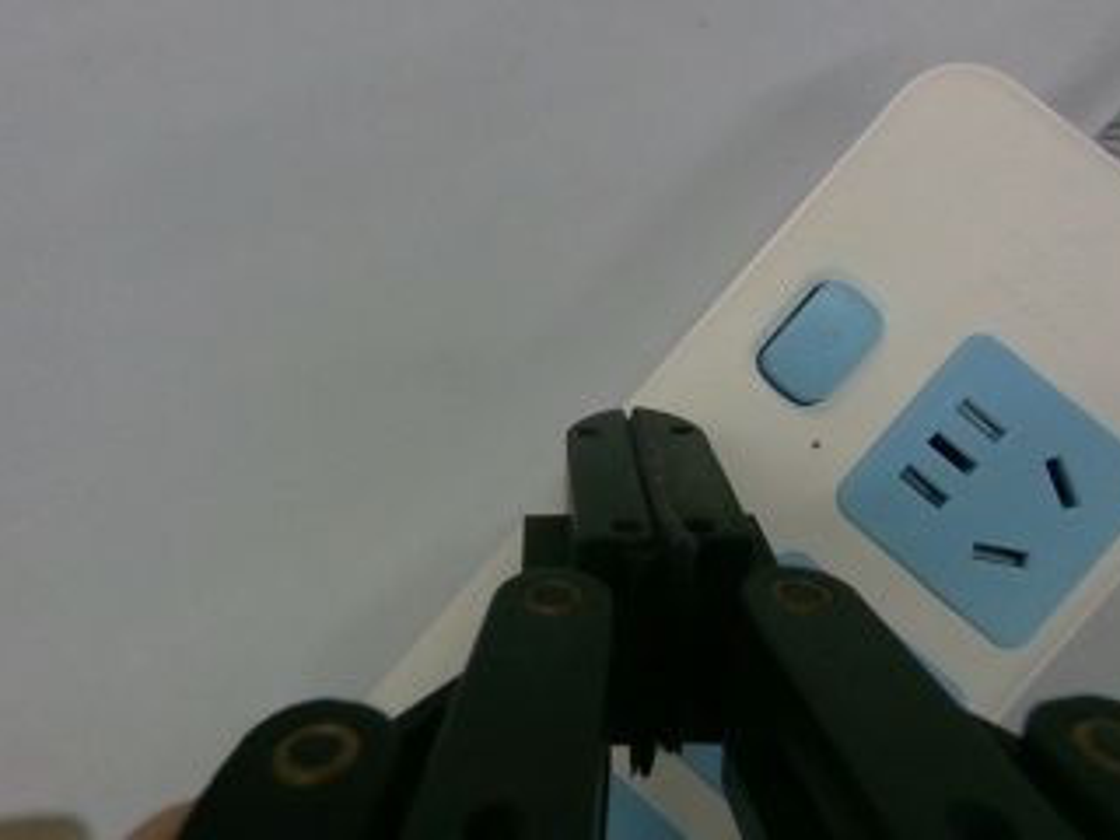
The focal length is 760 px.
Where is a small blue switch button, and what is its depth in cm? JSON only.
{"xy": [820, 341], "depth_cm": 11.0}
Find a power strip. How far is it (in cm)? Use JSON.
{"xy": [981, 365], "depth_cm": 11.0}
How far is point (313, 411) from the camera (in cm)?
14.7
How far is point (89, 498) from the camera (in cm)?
14.8
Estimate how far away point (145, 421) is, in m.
0.149
